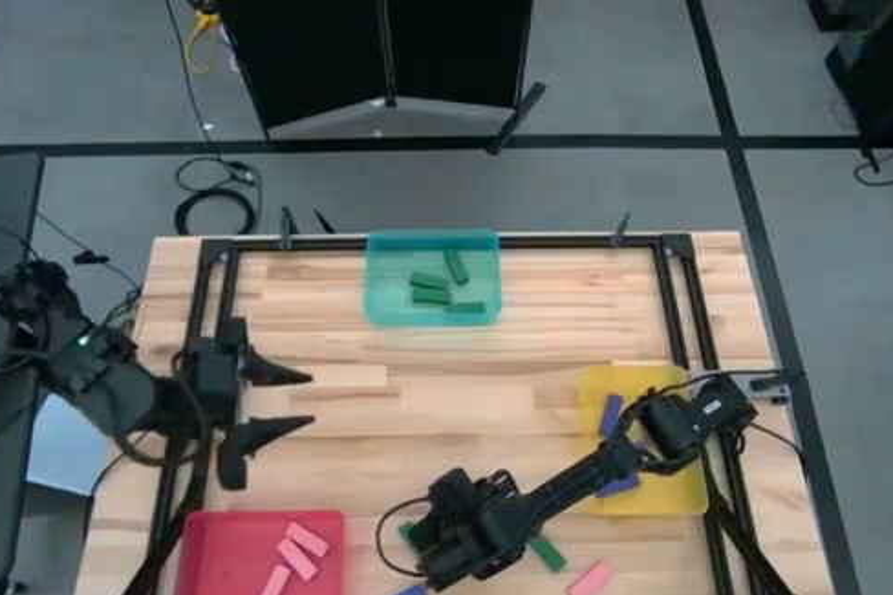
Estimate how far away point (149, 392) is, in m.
0.549
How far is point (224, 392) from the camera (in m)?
0.568
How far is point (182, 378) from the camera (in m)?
0.611
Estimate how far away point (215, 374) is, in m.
0.568
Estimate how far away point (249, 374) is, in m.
0.666
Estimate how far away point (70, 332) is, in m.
0.609
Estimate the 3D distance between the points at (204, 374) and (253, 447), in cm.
9.4
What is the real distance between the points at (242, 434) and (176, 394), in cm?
8.0
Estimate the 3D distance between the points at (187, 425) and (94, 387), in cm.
11.2
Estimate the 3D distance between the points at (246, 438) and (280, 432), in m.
0.043
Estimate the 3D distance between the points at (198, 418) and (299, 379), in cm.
11.8
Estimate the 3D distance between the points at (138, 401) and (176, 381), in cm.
8.5
